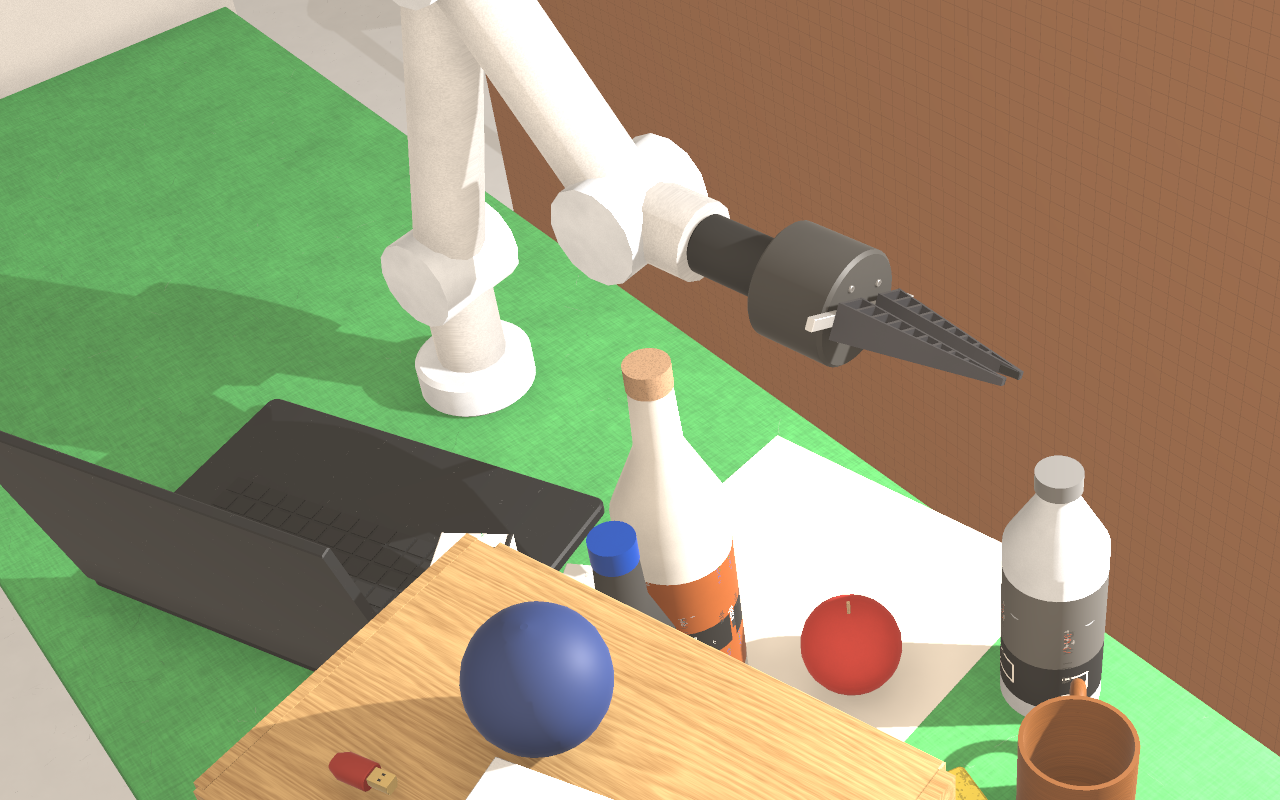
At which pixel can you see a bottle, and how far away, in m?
(677,513), 1.049 m

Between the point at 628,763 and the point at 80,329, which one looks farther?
the point at 80,329

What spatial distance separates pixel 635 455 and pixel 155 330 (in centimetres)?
75.1

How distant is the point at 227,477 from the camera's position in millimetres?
1430

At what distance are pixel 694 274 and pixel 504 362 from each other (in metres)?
0.314

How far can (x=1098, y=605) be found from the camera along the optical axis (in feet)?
3.550

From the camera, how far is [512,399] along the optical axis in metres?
1.468

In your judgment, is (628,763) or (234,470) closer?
(628,763)

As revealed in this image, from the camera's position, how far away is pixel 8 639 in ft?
7.373

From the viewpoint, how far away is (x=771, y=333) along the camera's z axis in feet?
3.712

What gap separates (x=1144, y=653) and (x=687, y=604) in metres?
0.884

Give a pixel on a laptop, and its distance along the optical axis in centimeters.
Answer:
(299,493), 140.2 centimeters

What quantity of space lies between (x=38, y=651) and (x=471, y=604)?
1522 millimetres

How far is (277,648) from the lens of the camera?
126.0 centimetres

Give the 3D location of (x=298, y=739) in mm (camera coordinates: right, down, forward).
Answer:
(-168, 167, 834)

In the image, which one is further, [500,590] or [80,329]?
[80,329]

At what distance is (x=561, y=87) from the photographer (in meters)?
1.181

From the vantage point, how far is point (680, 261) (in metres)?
1.178

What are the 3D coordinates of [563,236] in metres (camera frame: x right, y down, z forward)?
(-0.055, -0.118, 1.227)
